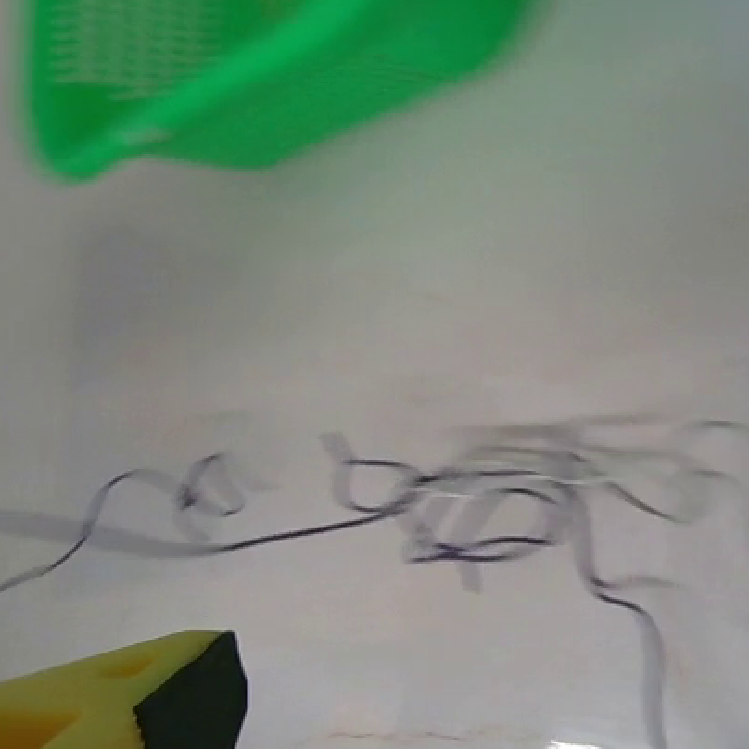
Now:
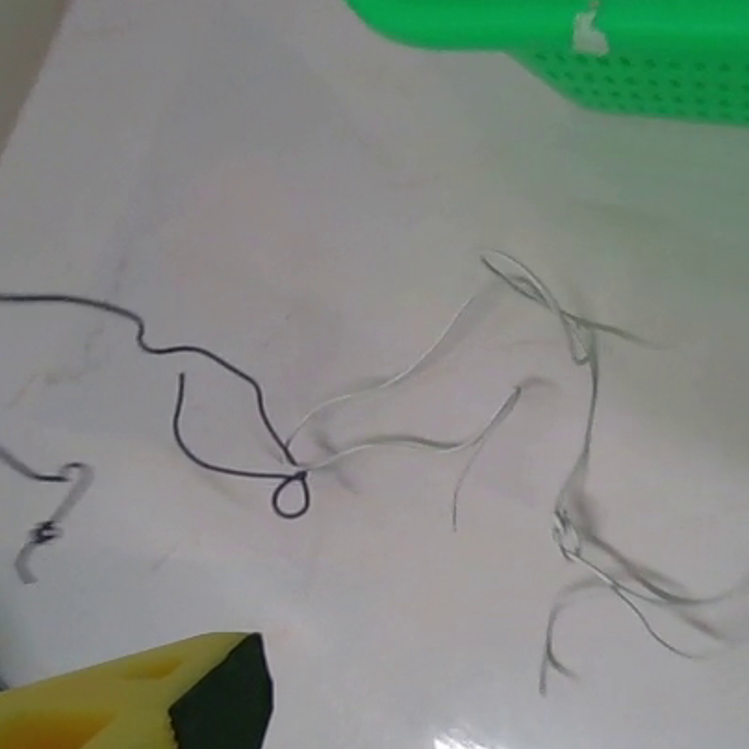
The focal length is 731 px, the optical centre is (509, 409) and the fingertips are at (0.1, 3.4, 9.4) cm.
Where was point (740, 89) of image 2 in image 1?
[273, 118]
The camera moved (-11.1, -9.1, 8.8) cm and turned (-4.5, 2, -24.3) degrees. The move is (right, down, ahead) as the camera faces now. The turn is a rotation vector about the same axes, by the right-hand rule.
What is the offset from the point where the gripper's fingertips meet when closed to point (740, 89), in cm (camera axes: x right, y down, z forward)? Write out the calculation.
In image 1: (273, 118)
Lens distortion: small
Without the rotation = (273, 118) rotated by (4.5, -2, 24.3) degrees = (396, -34)
Shift in x = 396 - 740 = -344 px
Pixels from centre = 396 - 509 = -113 px
Depth = (focal length * move right - pixels from centre * move ahead) / shift = (731 * (-11.1) - (-113) * 8.8) / (-344) = (-8114.1 - (-994.4)) / (-344) = -7119.7 / (-344) = 20.7 cm
Right of the camera = (x - centre x) * depth / focal length = (740 - 509) * 20.7 / 731 = 6.5 cm
Down from the camera = (y - centre y) * depth / focal length = (89 - 409) * 20.7 / 731 = -9.1 cm
From the fingertips = (right, down, depth) - fingertips = (6.5, -9.1, 20.7) - (0.1, 3.4, 9.4) = (6.4, -12.5, 11.3) cm
Would the fingertips close on that exact spot? no
